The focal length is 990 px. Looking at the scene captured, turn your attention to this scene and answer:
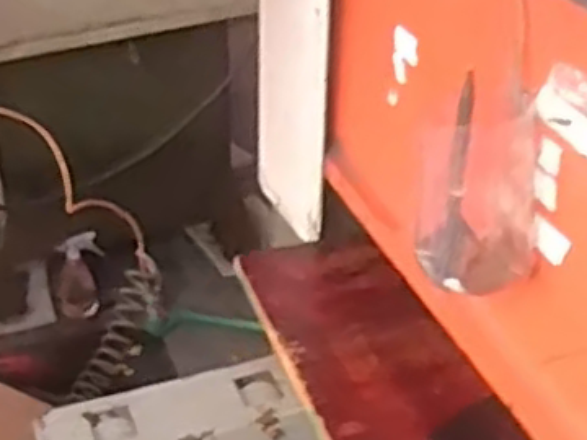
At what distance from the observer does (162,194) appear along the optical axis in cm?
223.4

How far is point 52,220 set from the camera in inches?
85.51

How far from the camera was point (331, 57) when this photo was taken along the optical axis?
2.918ft

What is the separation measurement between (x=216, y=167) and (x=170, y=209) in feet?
0.496

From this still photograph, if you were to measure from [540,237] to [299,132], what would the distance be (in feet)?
1.237

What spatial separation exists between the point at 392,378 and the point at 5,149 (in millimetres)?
1427

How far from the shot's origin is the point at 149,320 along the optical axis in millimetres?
2157

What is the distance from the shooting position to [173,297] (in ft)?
8.221

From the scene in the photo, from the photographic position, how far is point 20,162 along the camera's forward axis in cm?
207.1

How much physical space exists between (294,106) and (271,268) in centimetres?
16.0

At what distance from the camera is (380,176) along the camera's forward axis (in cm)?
84.9

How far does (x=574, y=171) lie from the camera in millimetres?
612

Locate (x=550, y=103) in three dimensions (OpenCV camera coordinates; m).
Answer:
(0.150, -0.069, 0.615)

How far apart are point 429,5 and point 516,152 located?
0.153 metres

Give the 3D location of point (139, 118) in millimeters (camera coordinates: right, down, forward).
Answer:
(-308, -205, 1973)

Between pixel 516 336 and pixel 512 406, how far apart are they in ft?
0.155

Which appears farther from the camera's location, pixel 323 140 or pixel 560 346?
pixel 323 140

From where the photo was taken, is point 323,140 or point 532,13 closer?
point 532,13

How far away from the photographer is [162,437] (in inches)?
30.81

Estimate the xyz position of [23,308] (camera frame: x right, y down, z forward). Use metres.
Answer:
(-0.642, 0.212, 2.311)
